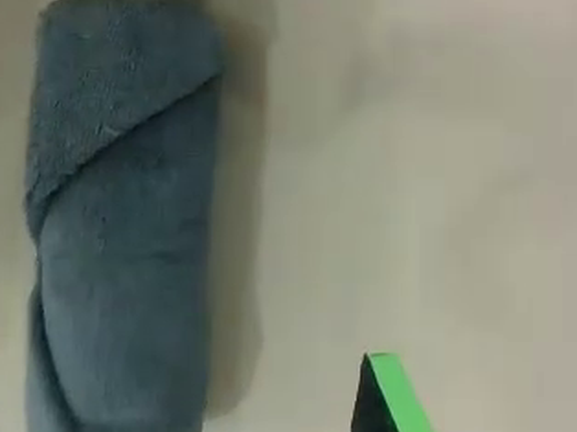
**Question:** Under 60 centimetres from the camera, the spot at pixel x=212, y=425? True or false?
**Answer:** True.

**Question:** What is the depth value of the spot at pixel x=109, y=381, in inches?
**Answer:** 9.8

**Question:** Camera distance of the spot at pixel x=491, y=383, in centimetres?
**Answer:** 30.0

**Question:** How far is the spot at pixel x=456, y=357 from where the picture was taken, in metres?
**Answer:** 0.301

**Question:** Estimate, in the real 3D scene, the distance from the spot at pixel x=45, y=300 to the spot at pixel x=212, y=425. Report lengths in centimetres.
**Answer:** 12.0

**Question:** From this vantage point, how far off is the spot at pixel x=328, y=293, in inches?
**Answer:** 12.2

